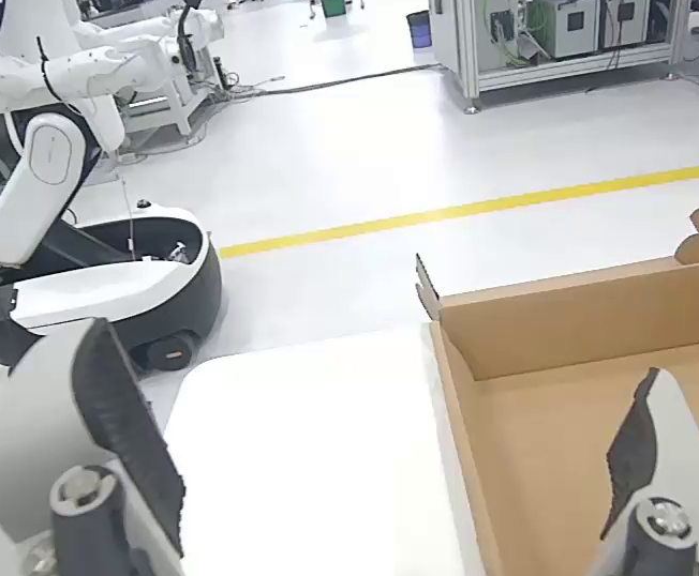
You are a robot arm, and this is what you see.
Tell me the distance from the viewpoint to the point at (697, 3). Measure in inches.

113.2 in

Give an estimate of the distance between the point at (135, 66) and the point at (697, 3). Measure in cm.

320.5 cm

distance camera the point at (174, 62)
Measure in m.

1.109 m

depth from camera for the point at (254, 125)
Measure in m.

3.432 m

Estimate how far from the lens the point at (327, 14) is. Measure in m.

5.831 m

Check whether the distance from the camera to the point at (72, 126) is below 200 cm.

yes

